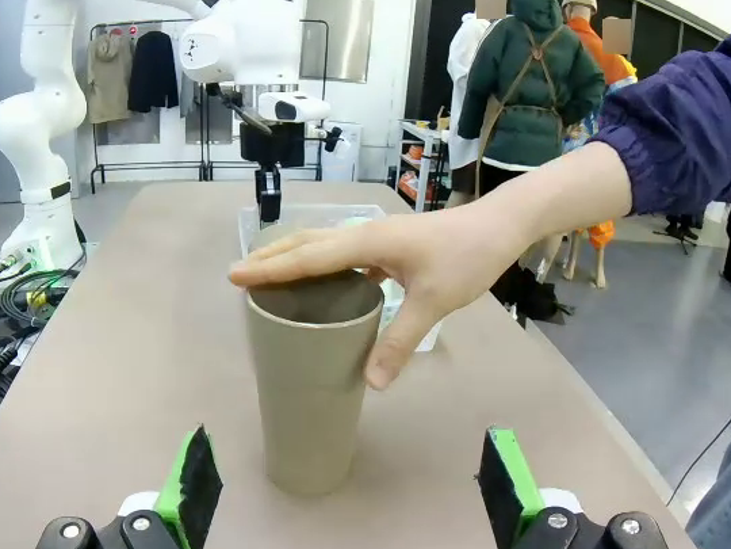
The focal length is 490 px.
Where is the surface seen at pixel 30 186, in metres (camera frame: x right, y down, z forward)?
(-0.656, -0.180, 0.799)

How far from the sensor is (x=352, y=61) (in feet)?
12.41

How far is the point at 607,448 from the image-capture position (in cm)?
41.3

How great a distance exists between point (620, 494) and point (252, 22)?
25.58 inches

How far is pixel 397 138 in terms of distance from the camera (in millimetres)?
4171

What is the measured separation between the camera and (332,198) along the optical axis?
3.351ft

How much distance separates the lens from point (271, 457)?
0.34 meters

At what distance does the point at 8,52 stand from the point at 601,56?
4107 mm

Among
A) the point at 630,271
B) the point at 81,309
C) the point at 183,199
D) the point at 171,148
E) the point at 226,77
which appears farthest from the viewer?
the point at 171,148

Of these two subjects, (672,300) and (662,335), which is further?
(672,300)

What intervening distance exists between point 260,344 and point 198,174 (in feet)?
12.96

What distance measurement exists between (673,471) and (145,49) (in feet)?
13.68

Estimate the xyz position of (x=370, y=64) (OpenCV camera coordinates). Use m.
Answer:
(0.048, -1.750, 3.849)

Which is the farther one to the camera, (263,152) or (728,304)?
(728,304)

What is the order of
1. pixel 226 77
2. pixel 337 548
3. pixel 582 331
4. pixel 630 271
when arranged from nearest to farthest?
1. pixel 337 548
2. pixel 226 77
3. pixel 582 331
4. pixel 630 271

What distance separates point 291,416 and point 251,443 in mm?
111

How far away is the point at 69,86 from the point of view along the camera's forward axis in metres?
0.81

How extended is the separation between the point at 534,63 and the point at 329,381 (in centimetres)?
190.3

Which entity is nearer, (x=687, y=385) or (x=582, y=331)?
(x=687, y=385)

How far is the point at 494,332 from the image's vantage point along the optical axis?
1.928 ft

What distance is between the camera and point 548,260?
2422mm

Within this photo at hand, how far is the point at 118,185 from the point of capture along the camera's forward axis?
3.80m

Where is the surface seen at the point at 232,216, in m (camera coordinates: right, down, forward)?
(-0.245, -0.108, 0.879)
